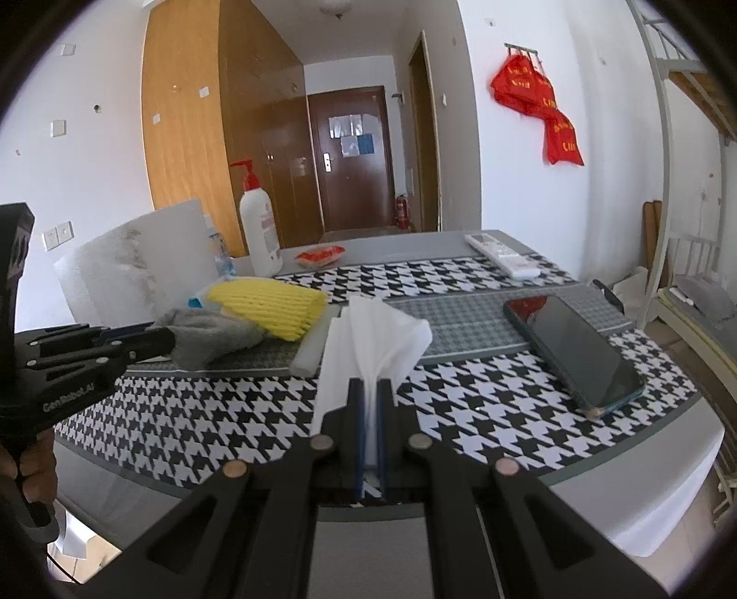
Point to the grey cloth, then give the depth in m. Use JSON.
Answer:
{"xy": [207, 339], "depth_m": 0.189}

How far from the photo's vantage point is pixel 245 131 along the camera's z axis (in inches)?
54.00

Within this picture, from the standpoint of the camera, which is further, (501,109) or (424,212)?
(424,212)

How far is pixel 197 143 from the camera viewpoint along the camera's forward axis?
1.120 m

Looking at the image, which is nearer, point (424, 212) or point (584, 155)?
point (584, 155)

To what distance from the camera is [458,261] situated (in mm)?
422

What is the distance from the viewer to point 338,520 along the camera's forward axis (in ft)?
0.398

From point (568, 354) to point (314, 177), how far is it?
148.93 inches

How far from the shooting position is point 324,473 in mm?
66

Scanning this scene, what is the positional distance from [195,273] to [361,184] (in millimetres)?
3667

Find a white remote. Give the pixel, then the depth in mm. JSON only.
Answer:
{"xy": [500, 254], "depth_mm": 385}

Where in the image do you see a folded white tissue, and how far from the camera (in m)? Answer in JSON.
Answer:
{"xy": [373, 343], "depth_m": 0.150}

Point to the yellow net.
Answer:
(269,307)

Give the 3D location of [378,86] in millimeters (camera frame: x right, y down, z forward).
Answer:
(132, -3009, 2847)

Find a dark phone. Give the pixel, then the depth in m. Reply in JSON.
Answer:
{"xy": [571, 350], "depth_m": 0.194}

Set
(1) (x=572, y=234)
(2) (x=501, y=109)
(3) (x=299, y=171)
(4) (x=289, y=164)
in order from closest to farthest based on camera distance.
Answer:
1. (2) (x=501, y=109)
2. (1) (x=572, y=234)
3. (4) (x=289, y=164)
4. (3) (x=299, y=171)

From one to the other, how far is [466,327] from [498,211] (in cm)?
123.5

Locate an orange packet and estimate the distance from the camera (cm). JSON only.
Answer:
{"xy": [320, 255], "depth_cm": 44.2}

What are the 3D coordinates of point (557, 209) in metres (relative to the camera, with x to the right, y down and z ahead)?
(1.025, -0.564, 1.210)

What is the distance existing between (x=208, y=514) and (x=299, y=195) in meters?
2.954

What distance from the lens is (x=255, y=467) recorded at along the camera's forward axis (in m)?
0.065

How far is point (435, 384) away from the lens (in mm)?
207

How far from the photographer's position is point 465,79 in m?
0.994
